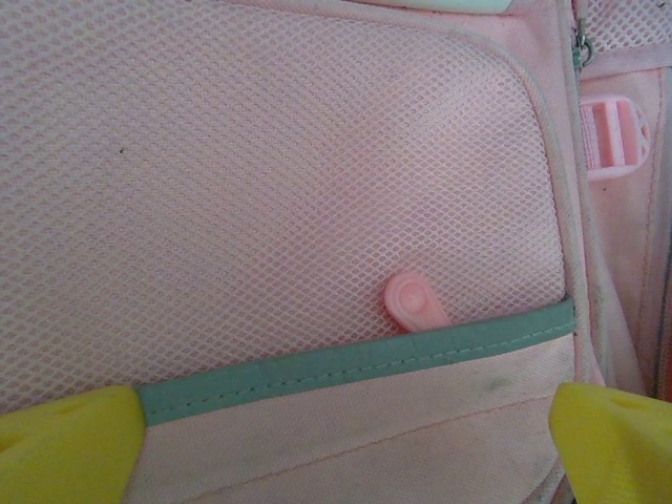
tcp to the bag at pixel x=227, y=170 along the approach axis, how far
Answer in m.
~0.027 meters.
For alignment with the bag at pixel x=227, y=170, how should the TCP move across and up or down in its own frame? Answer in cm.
2.8 centimeters to the left, 4.7 centimeters up.
